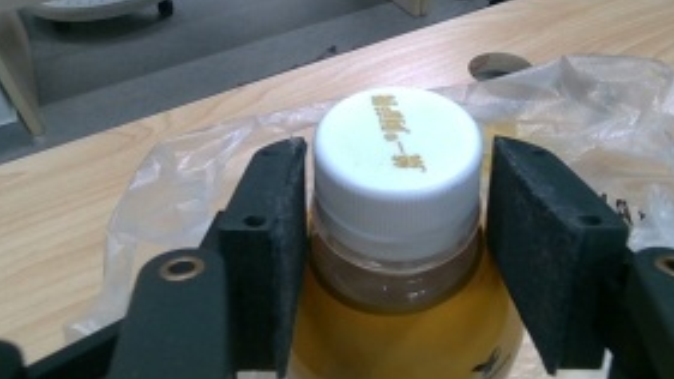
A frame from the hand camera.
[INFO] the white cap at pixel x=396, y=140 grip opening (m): 0.025
